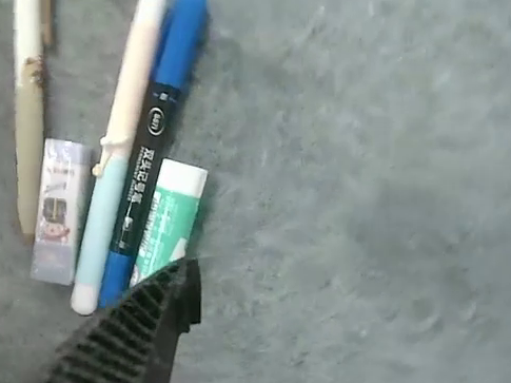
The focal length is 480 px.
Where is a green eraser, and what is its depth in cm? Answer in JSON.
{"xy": [166, 221], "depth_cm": 19.2}
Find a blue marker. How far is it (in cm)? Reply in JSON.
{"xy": [156, 141], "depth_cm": 19.5}
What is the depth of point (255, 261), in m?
0.210
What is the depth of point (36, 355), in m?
0.203
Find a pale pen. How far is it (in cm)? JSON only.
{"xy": [119, 152], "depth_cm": 19.4}
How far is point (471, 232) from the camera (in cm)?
20.1
